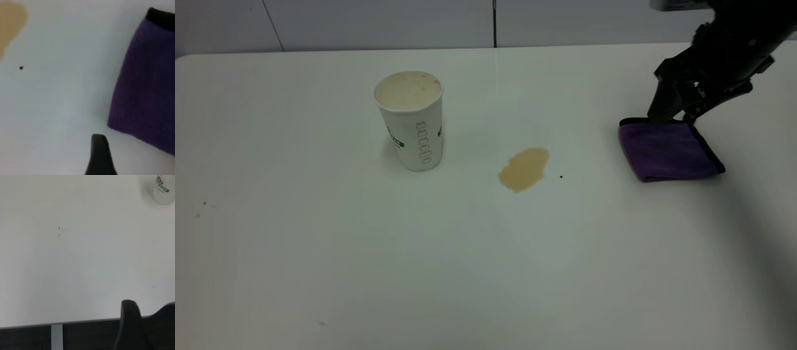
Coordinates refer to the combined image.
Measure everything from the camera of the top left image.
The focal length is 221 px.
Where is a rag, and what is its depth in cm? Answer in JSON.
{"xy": [147, 84], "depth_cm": 20.0}
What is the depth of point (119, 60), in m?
0.216
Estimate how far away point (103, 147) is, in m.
0.108
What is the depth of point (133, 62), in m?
0.201
